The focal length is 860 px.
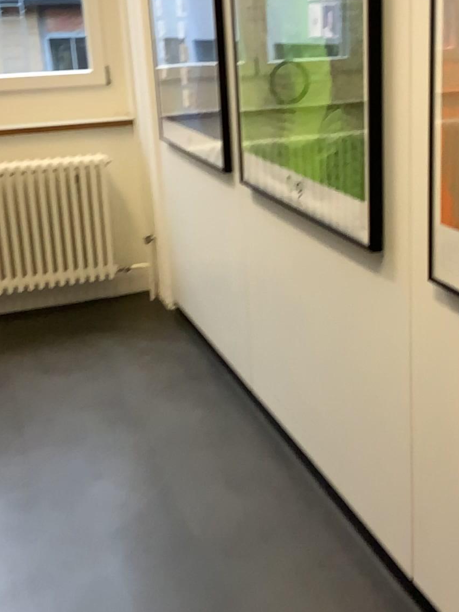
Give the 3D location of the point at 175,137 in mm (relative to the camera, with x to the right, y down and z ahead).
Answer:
(-202, -629, 3204)

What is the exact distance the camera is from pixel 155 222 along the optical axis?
3.86m

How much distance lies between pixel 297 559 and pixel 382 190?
1037mm

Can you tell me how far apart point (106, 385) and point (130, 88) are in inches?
59.9

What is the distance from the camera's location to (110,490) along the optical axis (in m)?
2.66

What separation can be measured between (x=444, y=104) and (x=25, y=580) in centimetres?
159

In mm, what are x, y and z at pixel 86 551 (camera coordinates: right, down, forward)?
(-375, 645, 2391)

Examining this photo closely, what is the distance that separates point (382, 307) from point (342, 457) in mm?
550

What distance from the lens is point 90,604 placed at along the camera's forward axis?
2.19 meters

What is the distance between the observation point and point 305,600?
6.97 ft

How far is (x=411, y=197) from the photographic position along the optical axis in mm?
1692

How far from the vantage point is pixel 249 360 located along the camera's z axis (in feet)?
9.71

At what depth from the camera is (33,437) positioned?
301 cm

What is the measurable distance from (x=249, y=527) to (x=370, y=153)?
1119 mm

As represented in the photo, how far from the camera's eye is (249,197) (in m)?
2.65

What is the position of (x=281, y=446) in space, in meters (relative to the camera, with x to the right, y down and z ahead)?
(0.17, 0.45, 2.83)

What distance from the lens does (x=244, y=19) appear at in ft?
7.92
